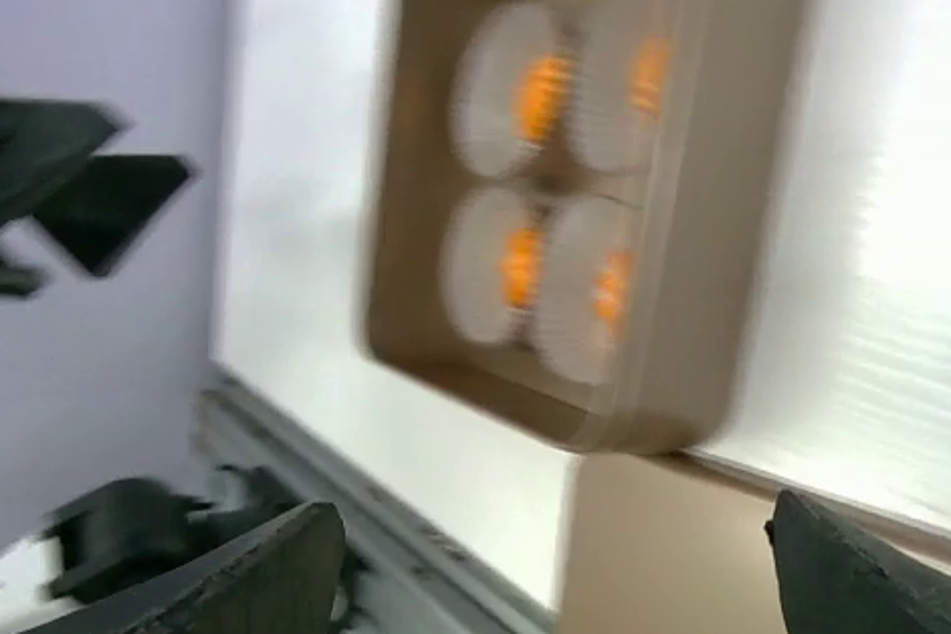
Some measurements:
[request] Should the hand be moved left or right to match up with the tin near <721, 225>?
[reply] Right
[request] What's the forward offset of the tin near <721, 225> from the fingertips along the tool axis? Give it in millimeters. A rough figure will do.
[reply] 124 millimeters
